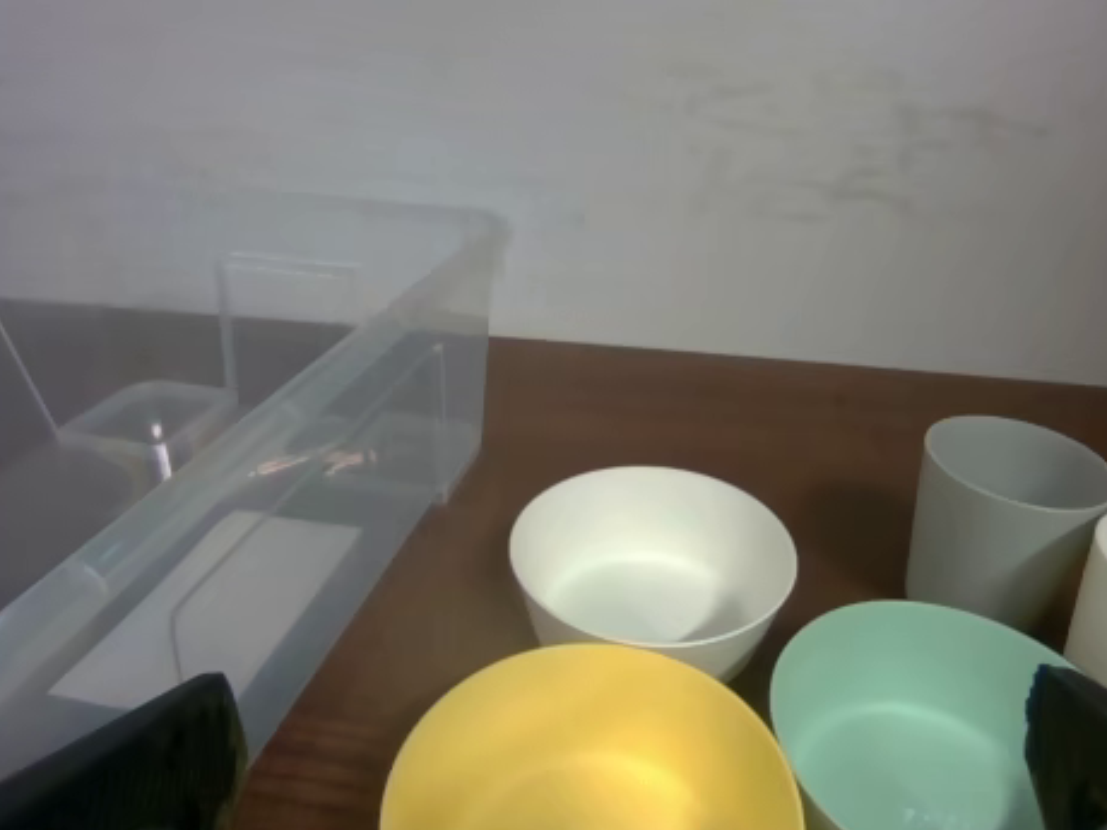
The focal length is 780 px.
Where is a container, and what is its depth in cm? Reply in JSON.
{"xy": [172, 364], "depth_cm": 50.2}
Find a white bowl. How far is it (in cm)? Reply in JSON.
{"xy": [653, 554], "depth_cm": 38.0}
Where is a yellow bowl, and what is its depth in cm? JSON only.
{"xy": [588, 759], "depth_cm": 27.9}
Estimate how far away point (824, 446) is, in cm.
50.3
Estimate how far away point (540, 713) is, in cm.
27.0
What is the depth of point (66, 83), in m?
0.568
